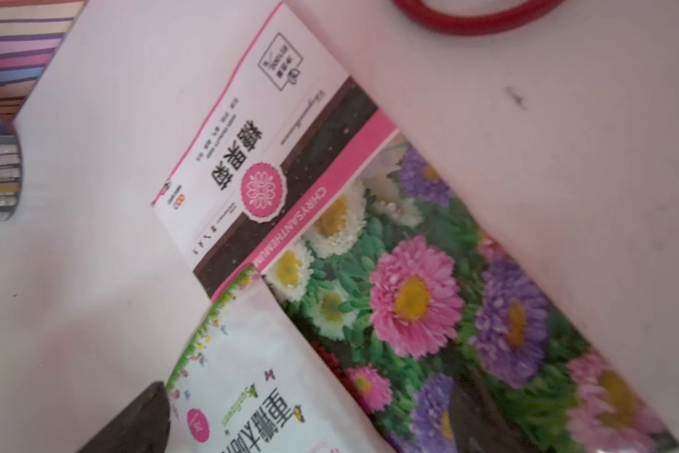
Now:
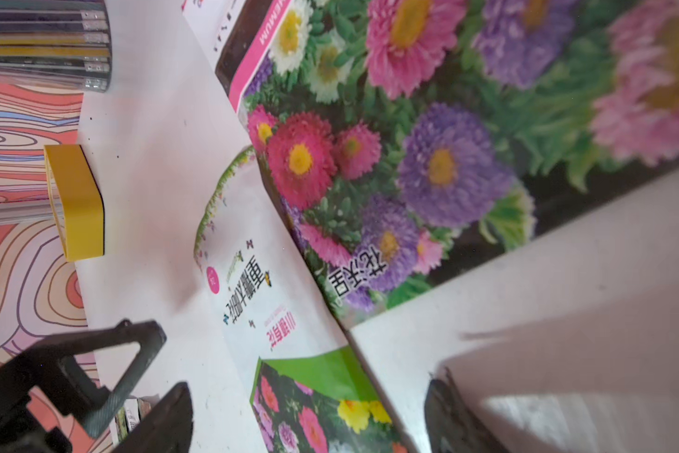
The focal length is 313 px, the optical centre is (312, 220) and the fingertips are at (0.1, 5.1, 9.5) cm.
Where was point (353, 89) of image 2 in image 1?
[360, 336]
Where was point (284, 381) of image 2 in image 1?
out of view
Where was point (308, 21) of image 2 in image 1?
[308, 266]
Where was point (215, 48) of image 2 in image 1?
[195, 251]
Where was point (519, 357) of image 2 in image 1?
out of view
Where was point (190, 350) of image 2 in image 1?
out of view
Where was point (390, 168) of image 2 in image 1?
[403, 413]
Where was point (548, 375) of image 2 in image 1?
out of view
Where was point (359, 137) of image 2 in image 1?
[369, 378]
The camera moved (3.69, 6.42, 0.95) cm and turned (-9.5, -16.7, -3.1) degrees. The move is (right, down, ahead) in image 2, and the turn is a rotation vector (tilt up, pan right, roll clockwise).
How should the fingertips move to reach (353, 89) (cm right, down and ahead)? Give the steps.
Match in image 1: (360, 336)
Lens distortion: small
With the camera's turn undone = (360, 336) rotated by (9.5, 16.7, 3.1) degrees = (450, 292)
Disparity in y = 292 - 89 = 203 px
Pixels from centre = 292 - 220 = 72 px
Depth = (focal length × move down - pixels from centre × move ahead) / disparity = (313 × 6.42 - 72 × 0.95) / 203 = (2009.46 - 68.4) / 203 = 1941.06 / 203 = 9.6 cm
Right of the camera ≈ 1.3 cm
Down from the camera ≈ -3.7 cm
From the fingertips = (right, down, depth) - fingertips = (1.3, -3.7, 9.6) - (0.1, 5.1, 9.5) = (1.2, -8.8, 0.1) cm
Between the fingers? no
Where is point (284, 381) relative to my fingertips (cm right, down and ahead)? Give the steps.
Match in image 1: out of view, so can't triangulate
Estimated depth ≈ 15.8 cm
Right of the camera ≈ -1.4 cm
Down from the camera ≈ 7.6 cm
From the fingertips = (right, down, depth) - fingertips = (-1.4, 7.6, 15.8) - (0.1, 5.1, 9.5) = (-1.5, 2.5, 6.3) cm
Between the fingers? no
